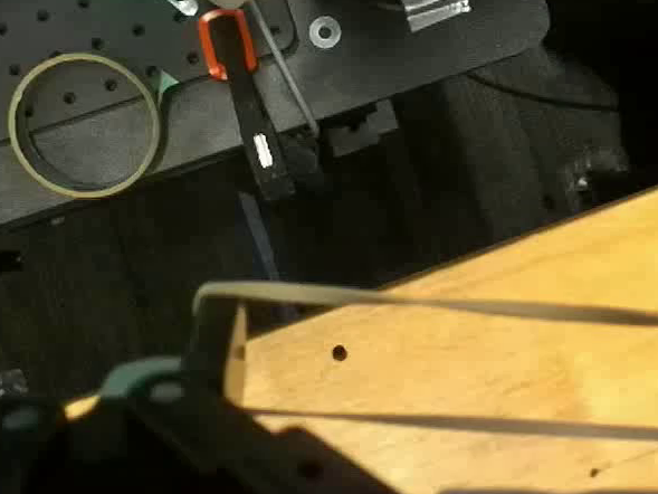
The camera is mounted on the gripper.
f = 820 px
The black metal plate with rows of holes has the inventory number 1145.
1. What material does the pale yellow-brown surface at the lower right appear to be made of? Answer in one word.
Wood
2. Which is closest to the camera between the tape roll @ (82, 189) and the spot at (511, 98)? Answer in a sentence.
The tape roll @ (82, 189) sits closer.
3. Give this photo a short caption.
Robot gripper above a cluttered workspace
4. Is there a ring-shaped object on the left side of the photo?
Yes, there is a ring-shaped object on the left side.
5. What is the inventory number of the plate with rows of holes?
Inventory number 1145
